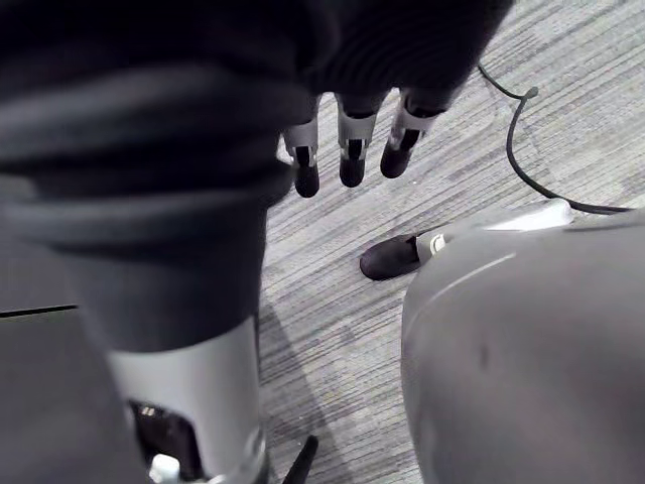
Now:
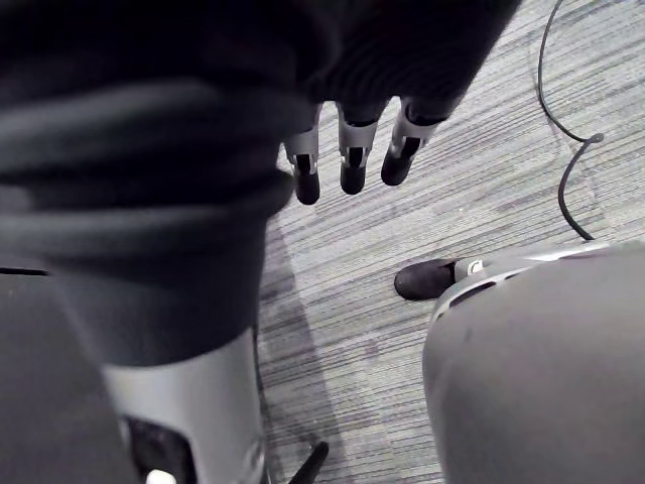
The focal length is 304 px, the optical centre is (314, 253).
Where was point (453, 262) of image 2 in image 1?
[413, 237]
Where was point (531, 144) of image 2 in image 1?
[473, 108]
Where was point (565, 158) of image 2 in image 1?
[507, 119]
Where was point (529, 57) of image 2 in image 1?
hidden
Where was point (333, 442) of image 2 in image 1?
[321, 434]
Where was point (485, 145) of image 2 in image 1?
hidden
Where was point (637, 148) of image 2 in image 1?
[572, 100]
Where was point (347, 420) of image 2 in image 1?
[332, 410]
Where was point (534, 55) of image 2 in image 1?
hidden
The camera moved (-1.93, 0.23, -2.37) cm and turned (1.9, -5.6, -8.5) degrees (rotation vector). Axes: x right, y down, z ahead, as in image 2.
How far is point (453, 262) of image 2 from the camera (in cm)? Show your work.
Match in image 1: (413, 237)
Lens distortion: small
Without the rotation = (413, 237) rotated by (-1.9, 5.6, 8.5) degrees = (447, 264)
Disparity in x = 447 - 453 = -6 px, too small to triangulate
Depth by eye ≈ 56.0 cm
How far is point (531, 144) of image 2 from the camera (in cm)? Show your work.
Match in image 1: (473, 108)
Lens distortion: small
Without the rotation = (473, 108) rotated by (-1.9, 5.6, 8.5) degrees = (531, 140)
Disparity in y = 140 - 144 = -4 px, too small to triangulate
Depth by eye ≈ 56.2 cm
